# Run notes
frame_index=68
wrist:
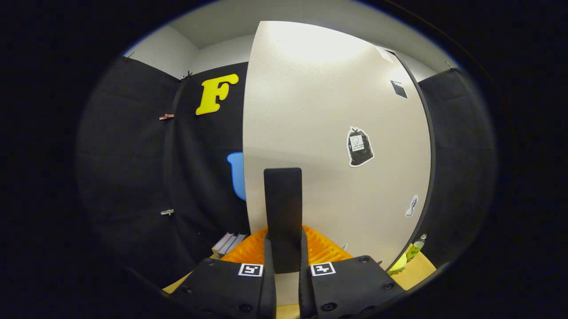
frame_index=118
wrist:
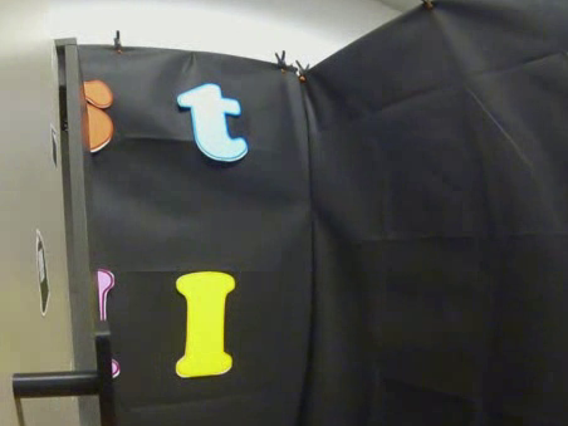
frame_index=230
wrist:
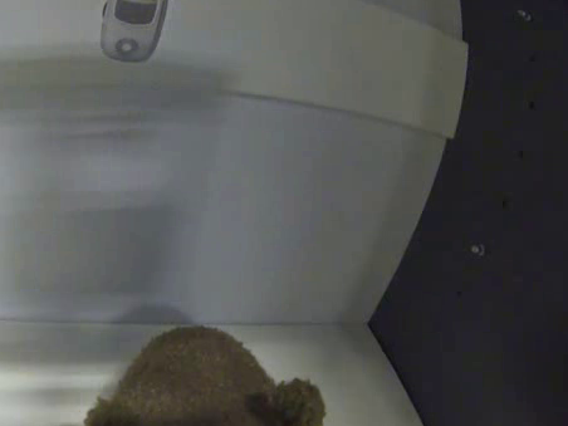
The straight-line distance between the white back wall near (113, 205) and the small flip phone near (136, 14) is 11.1 cm.
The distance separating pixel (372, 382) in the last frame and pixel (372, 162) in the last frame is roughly 15.4 cm.
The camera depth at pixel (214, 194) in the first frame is 74.5 cm.
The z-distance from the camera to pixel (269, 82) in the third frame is 19.4 cm.
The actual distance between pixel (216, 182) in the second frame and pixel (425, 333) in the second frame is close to 69.0 cm.
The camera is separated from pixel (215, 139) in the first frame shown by 73.9 cm.
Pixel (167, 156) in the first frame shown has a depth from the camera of 70.7 cm.
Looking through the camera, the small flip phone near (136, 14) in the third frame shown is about 15.8 cm away.
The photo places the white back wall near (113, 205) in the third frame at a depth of 19.6 cm.
